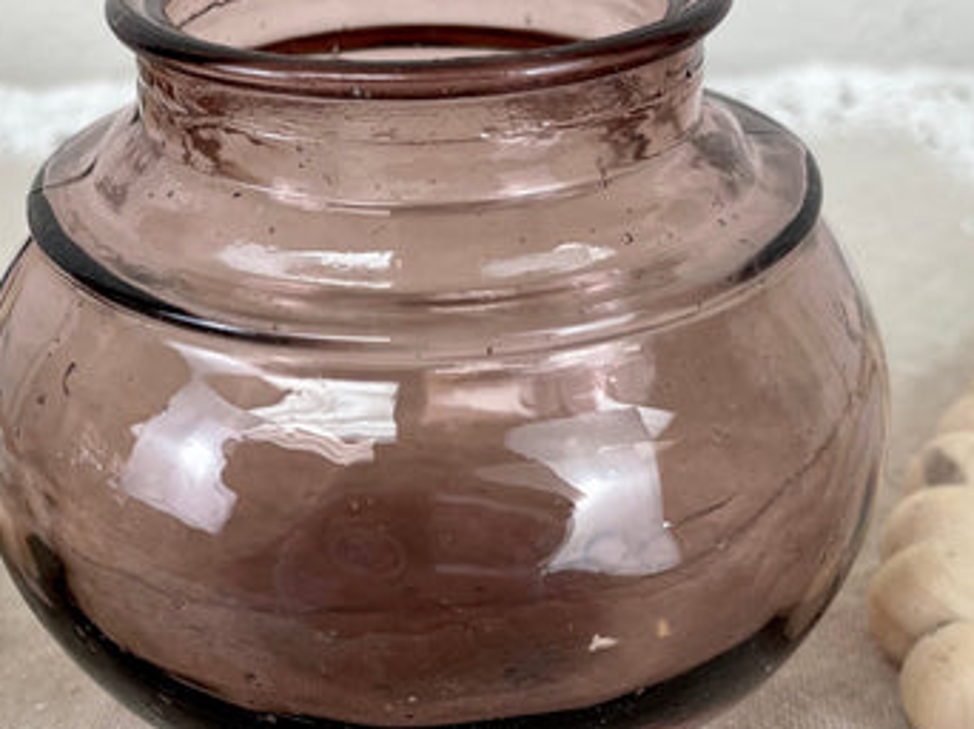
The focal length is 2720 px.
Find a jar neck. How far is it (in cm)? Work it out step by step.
Position in the image: (420, 135)
Edges: (152, 140), (699, 118)
Apparent size = √((699 − 152)² + (140 − 118)²) = 547 px
Actual size ≈ 5.3 cm
Distance = focal length × actual size ÷ apparent size = 2720 × 5.3 ÷ 547 = 26.4 cm
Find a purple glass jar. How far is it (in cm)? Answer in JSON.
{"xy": [425, 354], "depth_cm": 25.5}
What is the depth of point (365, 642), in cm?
25.8
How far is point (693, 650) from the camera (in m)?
0.268
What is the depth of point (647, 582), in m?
0.261
